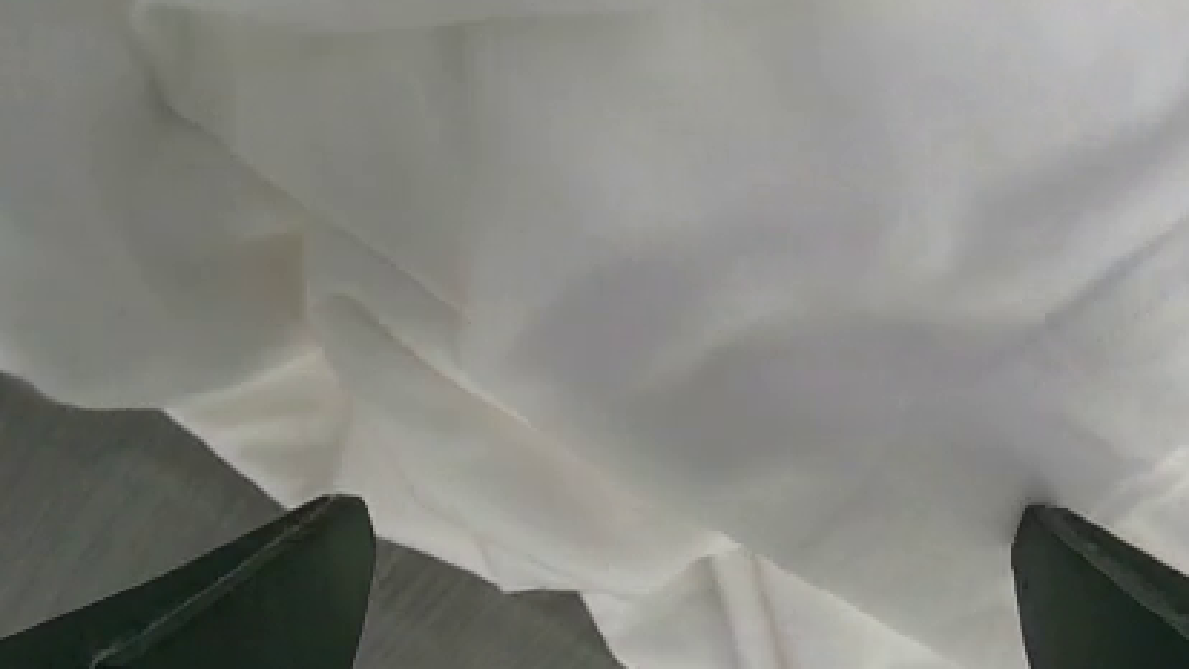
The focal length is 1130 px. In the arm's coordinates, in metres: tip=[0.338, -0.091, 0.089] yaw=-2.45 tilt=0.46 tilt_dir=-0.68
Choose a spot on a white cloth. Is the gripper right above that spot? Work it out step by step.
White cloth: pixel (616, 55)
Where the gripper would land: (730, 323)
Gap right in the picture ≈ -0.013 m
Gap up in the picture ≈ 0.056 m
Picture right, in the arm's axes = (cos(yaw), sin(yaw)) = (cos(-2.45), sin(-2.45)) = (-0.770, -0.638)
Picture up, in the arm's axes = (-sin(yaw), cos(yaw)) = (0.638, -0.770)
Move = gap right × picture right + gap up × picture up = -0.013 × (-0.770, -0.638) + 0.056 × (0.638, -0.770) = (0.046, -0.035) m
Goal = tip + move = (0.338, -0.091) + (0.046, -0.035) = (0.384, -0.126) m
Distance to move = √(0.046² + (-0.035)²) = 0.058 m
Lined up (within 0.02 m)? 0.058 ≥ 0.02, so no
